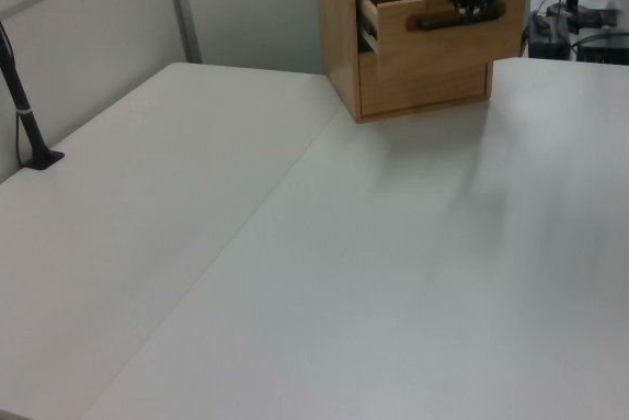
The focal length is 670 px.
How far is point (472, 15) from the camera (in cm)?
126.4
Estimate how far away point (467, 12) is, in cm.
125.1
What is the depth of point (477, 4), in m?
1.236
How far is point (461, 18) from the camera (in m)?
1.265
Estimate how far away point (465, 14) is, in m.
1.254
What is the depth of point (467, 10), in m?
1.246
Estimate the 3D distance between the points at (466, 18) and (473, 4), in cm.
3.2
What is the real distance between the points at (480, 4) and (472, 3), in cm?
1.7
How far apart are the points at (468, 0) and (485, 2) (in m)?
0.035
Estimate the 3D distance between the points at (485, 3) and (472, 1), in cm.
2.5
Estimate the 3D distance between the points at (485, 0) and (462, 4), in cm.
4.2
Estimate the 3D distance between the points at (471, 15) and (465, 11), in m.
0.016
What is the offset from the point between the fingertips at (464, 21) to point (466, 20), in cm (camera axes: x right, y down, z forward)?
0.2, 0.3, -1.5
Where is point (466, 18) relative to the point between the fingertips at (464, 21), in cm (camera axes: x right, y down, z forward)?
0.0, 0.0, -2.1
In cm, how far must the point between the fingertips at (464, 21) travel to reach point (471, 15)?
2.6
